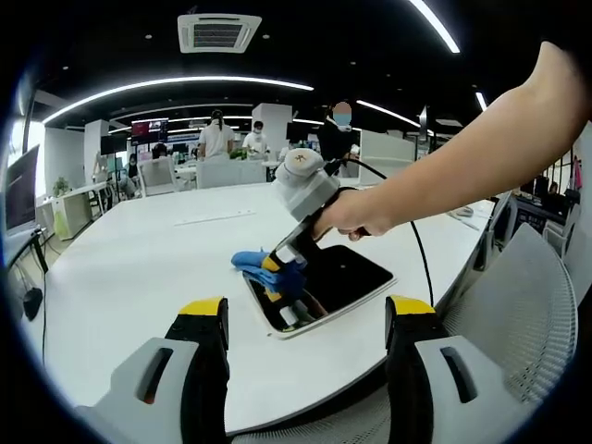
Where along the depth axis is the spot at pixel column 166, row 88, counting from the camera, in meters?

3.180m

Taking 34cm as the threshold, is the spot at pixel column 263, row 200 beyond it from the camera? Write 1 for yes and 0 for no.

1

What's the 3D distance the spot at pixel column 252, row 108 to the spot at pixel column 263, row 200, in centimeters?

631.4cm

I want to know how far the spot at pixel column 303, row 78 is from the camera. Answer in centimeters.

412.9cm

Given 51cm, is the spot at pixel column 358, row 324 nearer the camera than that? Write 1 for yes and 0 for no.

1

